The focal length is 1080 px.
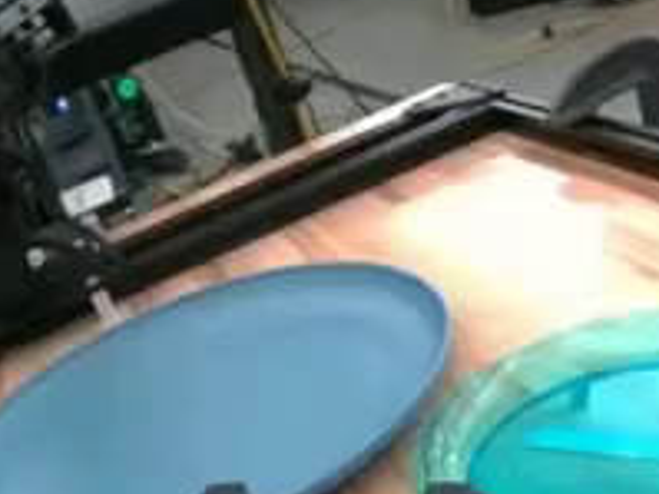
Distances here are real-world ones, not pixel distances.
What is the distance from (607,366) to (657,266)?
0.093 meters

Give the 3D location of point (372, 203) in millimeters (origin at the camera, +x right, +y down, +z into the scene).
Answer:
(28, -28, 734)

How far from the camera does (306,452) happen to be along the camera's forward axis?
1.503 feet

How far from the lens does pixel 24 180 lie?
695 mm

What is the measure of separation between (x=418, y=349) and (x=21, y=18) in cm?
28.1

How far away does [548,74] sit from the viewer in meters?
3.656

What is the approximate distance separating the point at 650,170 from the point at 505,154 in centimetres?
13.4

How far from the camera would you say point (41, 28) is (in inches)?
23.23

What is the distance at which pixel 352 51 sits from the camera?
4948mm

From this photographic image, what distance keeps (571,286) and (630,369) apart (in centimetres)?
9.1

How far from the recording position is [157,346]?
0.603 metres

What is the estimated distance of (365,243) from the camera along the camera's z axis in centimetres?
67.2

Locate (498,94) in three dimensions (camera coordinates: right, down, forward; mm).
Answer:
(121, -109, 803)

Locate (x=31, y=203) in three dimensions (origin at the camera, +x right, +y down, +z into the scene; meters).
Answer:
(-0.202, -0.029, 0.718)

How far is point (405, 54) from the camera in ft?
14.953

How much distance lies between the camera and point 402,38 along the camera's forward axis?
490.3cm
